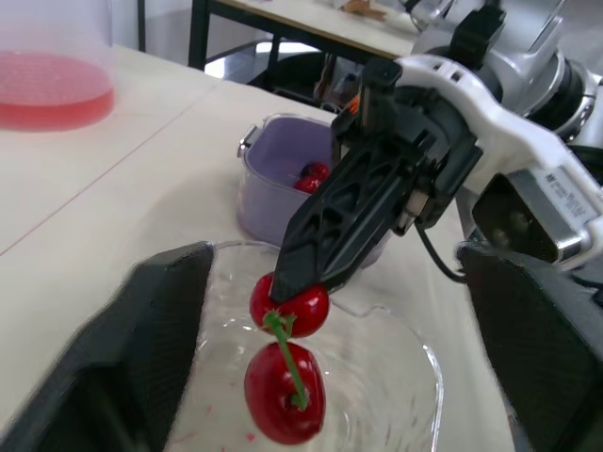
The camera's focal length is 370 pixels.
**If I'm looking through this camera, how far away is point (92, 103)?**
About 0.414 meters.

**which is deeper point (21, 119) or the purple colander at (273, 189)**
Point (21, 119) is further.

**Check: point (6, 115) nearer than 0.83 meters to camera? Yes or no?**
Yes.

